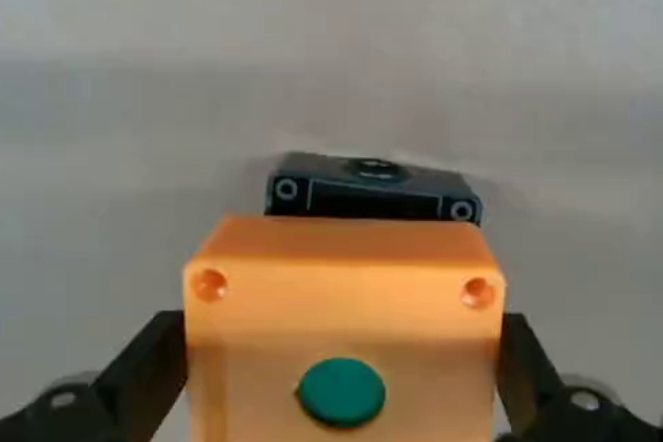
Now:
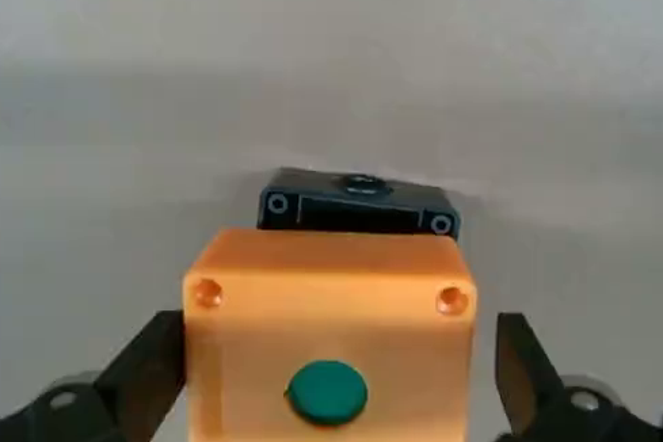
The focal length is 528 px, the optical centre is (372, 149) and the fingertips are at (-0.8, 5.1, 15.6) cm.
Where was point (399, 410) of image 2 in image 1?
[419, 411]
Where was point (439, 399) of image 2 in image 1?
[461, 402]
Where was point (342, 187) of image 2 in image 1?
[355, 172]
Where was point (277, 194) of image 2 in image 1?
[286, 179]
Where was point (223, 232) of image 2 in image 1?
[227, 219]
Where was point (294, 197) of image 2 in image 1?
[304, 182]
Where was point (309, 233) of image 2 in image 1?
[321, 220]
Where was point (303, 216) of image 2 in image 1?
[313, 202]
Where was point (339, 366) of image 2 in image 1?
[354, 364]
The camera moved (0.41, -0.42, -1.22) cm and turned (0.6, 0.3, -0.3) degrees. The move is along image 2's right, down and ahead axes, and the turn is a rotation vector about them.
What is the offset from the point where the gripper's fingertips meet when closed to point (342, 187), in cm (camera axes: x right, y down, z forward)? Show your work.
In image 1: (355, 172)
Lens distortion: small
Corrected for the turn = (355, 172) rotated by (-0.6, -0.3, 0.3) degrees = (352, 177)
Disparity in x = 352 - 342 = 10 px
Pixels from centre = 352 - 372 = -20 px
Depth = (focal length * move right - pixels from centre * move ahead) / disparity = (528 * 0.41 - (-20) * (-1.22)) / 10 = (216.48 - 24.4) / 10 = 192.08 / 10 = 19.2 cm
Right of the camera = (x - centre x) * depth / focal length = (342 - 372) * 19.2 / 528 = -1.1 cm
Down from the camera = (y - centre y) * depth / focal length = (187 - 149) * 19.2 / 528 = 1.4 cm
From the fingertips = (right, down, depth) - fingertips = (-1.1, 1.4, 19.2) - (-0.8, 5.1, 15.6) = (-0.3, -3.7, 3.6) cm
If I closed now, would that point be between the fingertips? no
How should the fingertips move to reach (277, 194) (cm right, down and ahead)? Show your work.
In image 1: (286, 179)
Lens distortion: small
Corrected for the turn = (286, 179) rotated by (-0.6, -0.3, 0.3) degrees = (283, 184)
Disparity in y = 184 - 194 = -10 px
Pixels from centre = 184 - 149 = 35 px
Depth = (focal length * move down - pixels from centre * move ahead) / disparity = (528 * (-0.42) - 35 * (-1.22)) / (-10) = (-221.76 - (-42.7)) / (-10) = -179.06 / (-10) = 17.9 cm
Right of the camera = (x - centre x) * depth / focal length = (277 - 372) * 17.9 / 528 = -3.2 cm
Down from the camera = (y - centre y) * depth / focal length = (194 - 149) * 17.9 / 528 = 1.5 cm
From the fingertips = (right, down, depth) - fingertips = (-3.2, 1.5, 17.9) - (-0.8, 5.1, 15.6) = (-2.4, -3.6, 2.3) cm
If I closed now, would that point be between the fingertips? no
